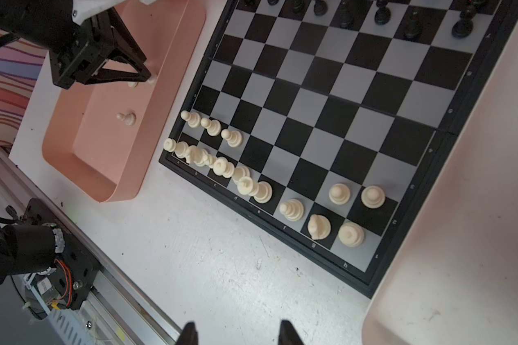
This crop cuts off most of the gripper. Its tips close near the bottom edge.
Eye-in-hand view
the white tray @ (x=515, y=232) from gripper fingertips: 21.0 cm.
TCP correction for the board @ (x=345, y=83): Right: 9.7 cm, then up: 5.0 cm.
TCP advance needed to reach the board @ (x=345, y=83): 18.0 cm.
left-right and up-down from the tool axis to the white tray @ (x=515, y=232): Right: 19.0 cm, then down: 2.5 cm.
